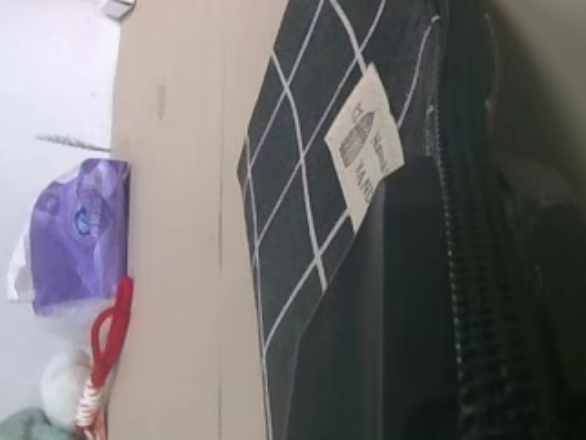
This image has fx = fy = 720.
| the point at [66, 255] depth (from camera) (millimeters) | 572 |
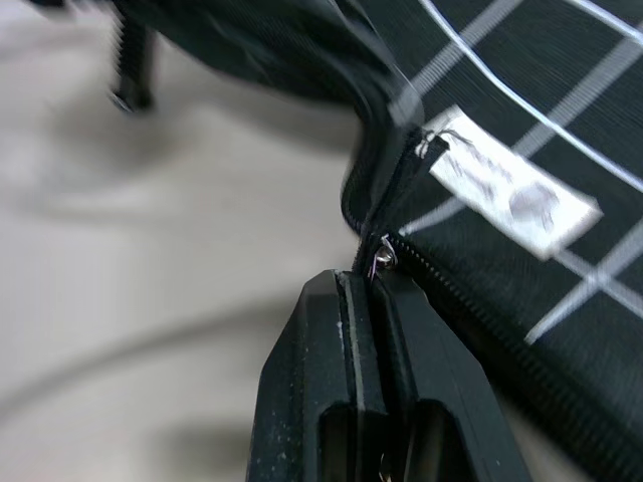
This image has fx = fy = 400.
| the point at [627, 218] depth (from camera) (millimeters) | 89 |
